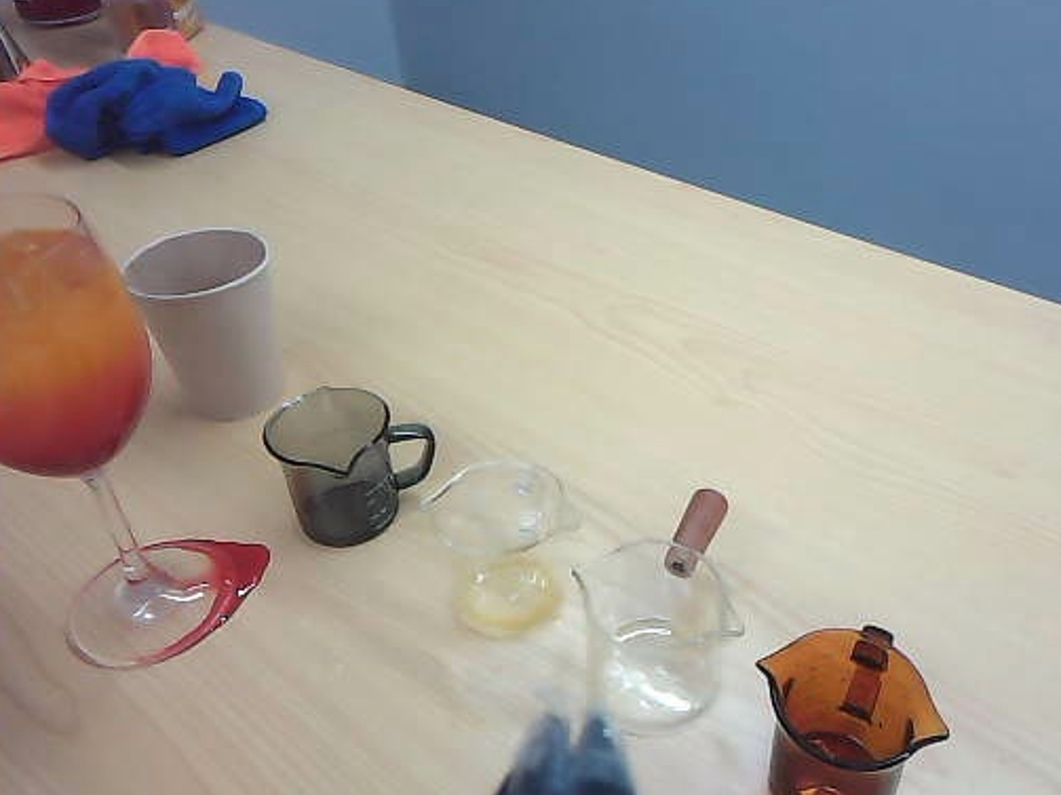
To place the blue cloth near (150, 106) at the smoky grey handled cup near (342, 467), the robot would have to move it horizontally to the right in the image.
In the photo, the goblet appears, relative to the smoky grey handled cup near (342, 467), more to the left.
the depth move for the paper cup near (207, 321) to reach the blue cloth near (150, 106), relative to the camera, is farther
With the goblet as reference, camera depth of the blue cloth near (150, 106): farther.
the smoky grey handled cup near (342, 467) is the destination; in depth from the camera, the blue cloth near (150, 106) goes closer
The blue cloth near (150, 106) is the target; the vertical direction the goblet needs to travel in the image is up.
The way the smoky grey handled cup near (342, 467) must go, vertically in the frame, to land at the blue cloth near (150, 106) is up.
